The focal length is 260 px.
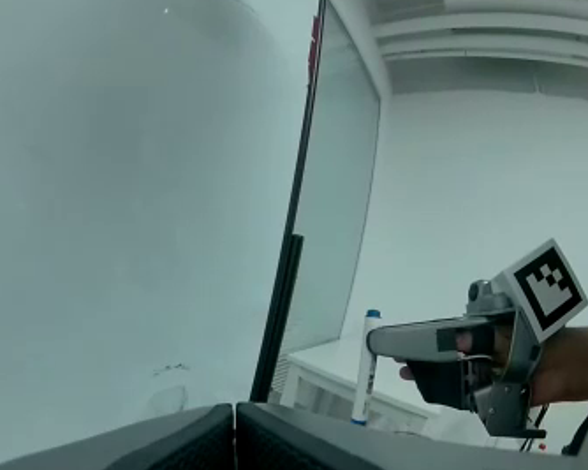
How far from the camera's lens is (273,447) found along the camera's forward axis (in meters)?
0.072

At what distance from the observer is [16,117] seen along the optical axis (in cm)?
10.7

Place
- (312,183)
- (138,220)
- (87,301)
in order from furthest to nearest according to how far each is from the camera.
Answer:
(312,183) > (138,220) > (87,301)

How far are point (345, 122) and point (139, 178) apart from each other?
131.2 centimetres

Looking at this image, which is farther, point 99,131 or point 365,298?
point 365,298

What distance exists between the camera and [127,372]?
0.600 feet

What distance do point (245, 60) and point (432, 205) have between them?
60.77 inches

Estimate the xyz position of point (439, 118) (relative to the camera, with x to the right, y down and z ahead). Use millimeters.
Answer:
(950, -757, 1671)

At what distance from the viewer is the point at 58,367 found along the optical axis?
0.130 m

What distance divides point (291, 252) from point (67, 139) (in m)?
0.318

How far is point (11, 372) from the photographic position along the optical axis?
0.099 m

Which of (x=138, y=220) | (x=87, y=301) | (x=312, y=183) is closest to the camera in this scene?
(x=87, y=301)

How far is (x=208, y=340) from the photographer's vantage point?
0.273 meters

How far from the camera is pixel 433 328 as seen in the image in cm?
21.2

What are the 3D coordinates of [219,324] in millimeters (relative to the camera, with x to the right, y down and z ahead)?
(-85, 105, 288)

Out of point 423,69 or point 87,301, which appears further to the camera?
point 423,69

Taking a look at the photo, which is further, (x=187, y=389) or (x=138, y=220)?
(x=187, y=389)

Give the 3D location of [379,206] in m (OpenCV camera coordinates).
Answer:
(0.524, -0.177, 1.678)

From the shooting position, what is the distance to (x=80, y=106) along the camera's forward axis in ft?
0.472

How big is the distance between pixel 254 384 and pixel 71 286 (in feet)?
1.025

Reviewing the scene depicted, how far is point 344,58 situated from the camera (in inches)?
51.74

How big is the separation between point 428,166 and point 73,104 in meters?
1.809

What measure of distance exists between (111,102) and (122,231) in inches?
4.00
